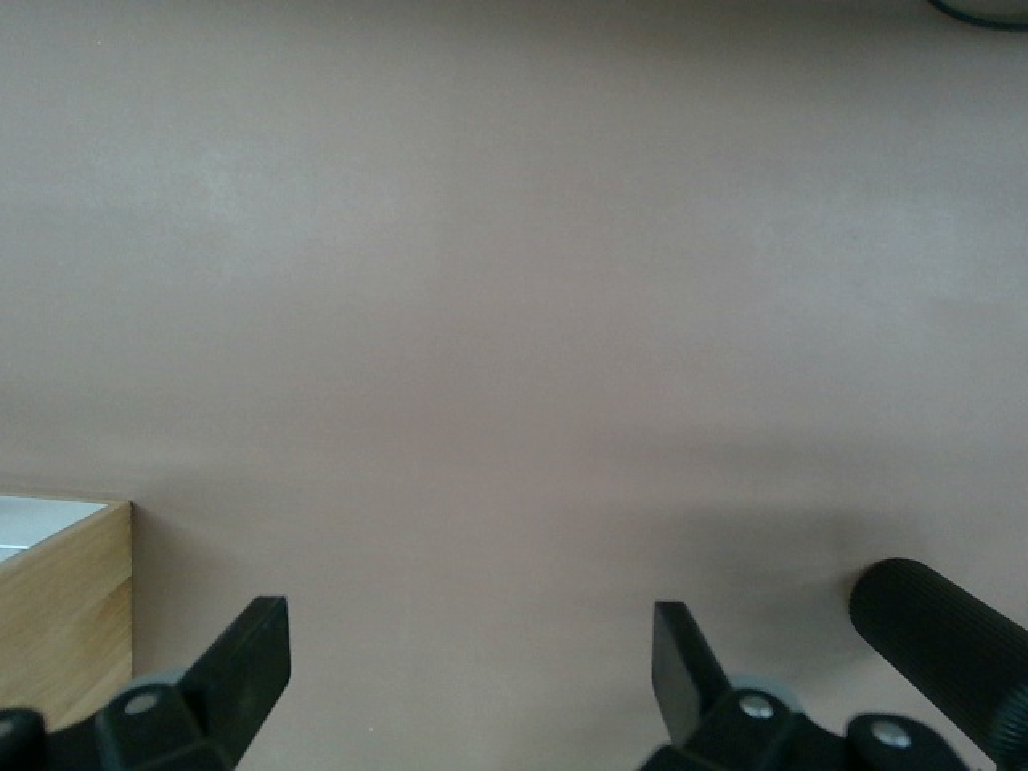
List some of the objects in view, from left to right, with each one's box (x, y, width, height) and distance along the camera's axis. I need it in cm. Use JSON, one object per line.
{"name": "wooden box", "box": [0, 496, 132, 235], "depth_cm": 49.5}
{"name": "black textured cylinder", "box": [850, 559, 178, 209], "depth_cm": 48.7}

